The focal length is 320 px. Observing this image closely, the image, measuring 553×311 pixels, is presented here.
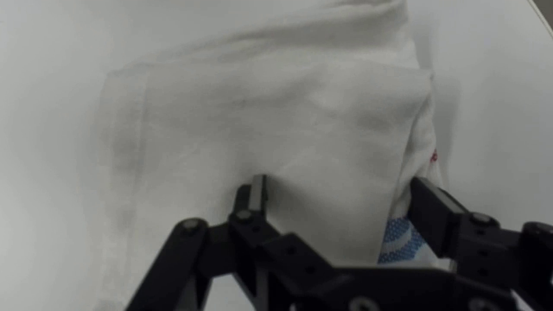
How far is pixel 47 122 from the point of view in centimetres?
18.9

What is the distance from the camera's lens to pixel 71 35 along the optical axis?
0.18m

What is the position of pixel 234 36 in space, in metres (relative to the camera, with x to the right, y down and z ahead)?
(-0.021, -0.059, 0.158)

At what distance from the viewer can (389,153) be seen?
0.498 ft

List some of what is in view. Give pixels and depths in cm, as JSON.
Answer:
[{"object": "towel", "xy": [276, 107], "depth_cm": 15.8}]

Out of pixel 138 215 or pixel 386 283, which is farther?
pixel 138 215

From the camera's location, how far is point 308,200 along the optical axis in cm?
16.1

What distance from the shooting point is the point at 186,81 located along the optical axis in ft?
0.52

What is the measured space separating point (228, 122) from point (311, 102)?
0.140ft

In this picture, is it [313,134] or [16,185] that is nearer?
[313,134]

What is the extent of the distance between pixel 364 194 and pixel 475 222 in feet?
0.16

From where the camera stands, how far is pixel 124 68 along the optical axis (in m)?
0.17

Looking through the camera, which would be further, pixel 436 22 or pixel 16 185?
pixel 16 185

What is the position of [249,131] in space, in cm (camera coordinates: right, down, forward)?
(-1.3, -1.3, 16.1)

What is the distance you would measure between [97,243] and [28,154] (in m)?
0.07

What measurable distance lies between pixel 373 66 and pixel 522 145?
9.8cm

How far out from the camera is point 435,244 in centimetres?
13.3

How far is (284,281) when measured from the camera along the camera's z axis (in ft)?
0.29
